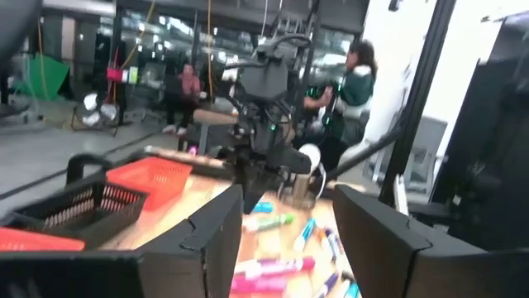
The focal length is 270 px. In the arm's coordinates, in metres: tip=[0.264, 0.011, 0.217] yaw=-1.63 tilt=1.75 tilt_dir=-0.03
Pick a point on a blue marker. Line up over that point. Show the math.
Blue marker: at (300, 241)
Spot straight below the gripper: below the image
Gap right in the image ≈ 0.084 m
Gap up in the image ≈ 0.365 m
Image right, in the arm's axes = (cos(yaw), sin(yaw)) = (cos(-1.63), sin(-1.63)) = (-0.059, -0.998)
Image up, in the arm's axes = (-sin(yaw), cos(yaw)) = (0.998, -0.059)
Move = gap right × image right + gap up × image up = 0.084 × (-0.059, -0.998) + 0.365 × (0.998, -0.059) = (0.359, -0.105) m
Goal = tip + move = (0.264, 0.011) + (0.359, -0.105) = (0.623, -0.094) m
Length of the move = √(0.359² + (-0.105)²) = 0.374 m
Lined up before moving (within 0.02 m)? 0.374 ≥ 0.02, so no
